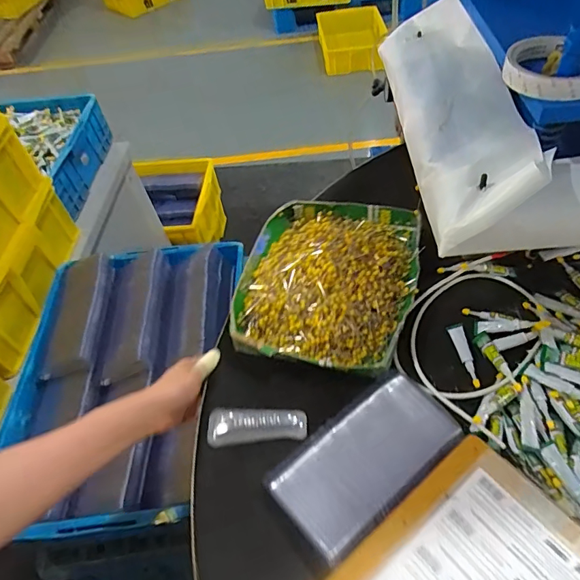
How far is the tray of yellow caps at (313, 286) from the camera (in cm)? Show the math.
Opposite edges: (235, 290), (417, 288)
Physical size ≈ 25.2 cm
Apparent size = sqrt((417 - 235)^2 + (290 - 288)^2) = 182 px
Focal length ≈ 460 px
Depth = focal length * physical size / apparent size = 460 * 25.2 / 182 = 63.7 cm
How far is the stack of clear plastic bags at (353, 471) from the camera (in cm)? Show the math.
Opposite edges: (297, 528), (430, 395)
Physical size ≈ 19.4 cm
Apparent size = sqrt((430 - 297)^2 + (528 - 395)^2) = 188 px
Depth = focal length * physical size / apparent size = 460 * 19.4 / 188 = 47.5 cm
